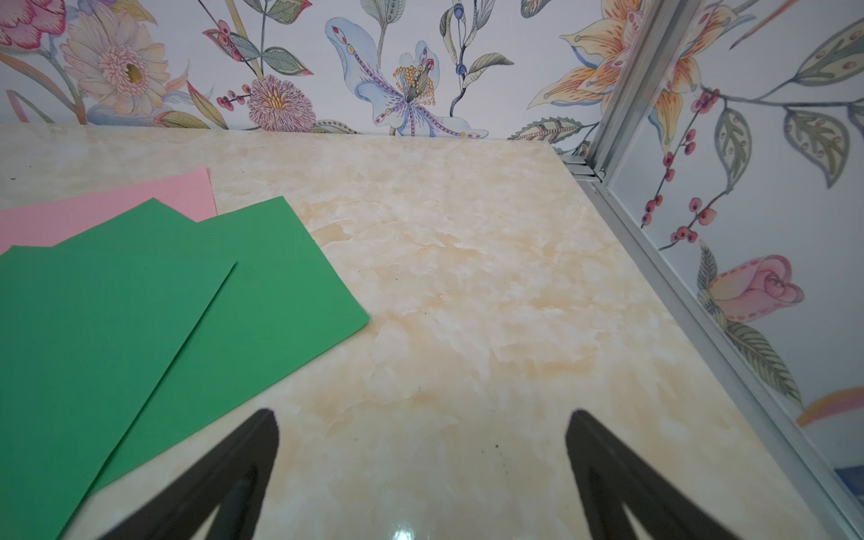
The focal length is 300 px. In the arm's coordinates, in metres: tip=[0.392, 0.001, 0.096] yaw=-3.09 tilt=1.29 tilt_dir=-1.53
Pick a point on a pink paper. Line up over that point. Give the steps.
Pink paper: pixel (193, 201)
Spot straight below the gripper: (415, 499)
Gap right in the image ≈ -0.235 m
Gap up in the image ≈ 0.228 m
Image right, in the arm's axes = (cos(yaw), sin(yaw)) = (cos(-3.09), sin(-3.09)) = (-0.999, -0.052)
Image up, in the arm's axes = (-sin(yaw), cos(yaw)) = (0.052, -0.999)
Move = gap right * image right + gap up * image up = -0.235 * (-0.999, -0.052) + 0.228 * (0.052, -0.999) = (0.247, -0.216) m
Goal = tip + move = (0.392, 0.001) + (0.247, -0.216) = (0.639, -0.215) m
Length of the move = sqrt(0.247^2 + (-0.216)^2) = 0.328 m
Lined up to begin with (within 0.02 m)? 0.328 >= 0.02, so no
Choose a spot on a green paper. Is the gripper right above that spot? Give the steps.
Green paper: pixel (100, 316)
Spot straight below the gripper: (415, 499)
Gap right in the image ≈ -0.225 m
Gap up in the image ≈ 0.094 m
Image right, in the arm's axes = (cos(yaw), sin(yaw)) = (cos(-3.09), sin(-3.09)) = (-0.999, -0.052)
Image up, in the arm's axes = (-sin(yaw), cos(yaw)) = (0.052, -0.999)
Move = gap right * image right + gap up * image up = -0.225 * (-0.999, -0.052) + 0.094 * (0.052, -0.999) = (0.230, -0.082) m
Goal = tip + move = (0.392, 0.001) + (0.230, -0.082) = (0.622, -0.081) m
Length of the move = sqrt(0.230^2 + (-0.082)^2) = 0.244 m
Lined up (within 0.02 m)? 0.244 >= 0.02, so no
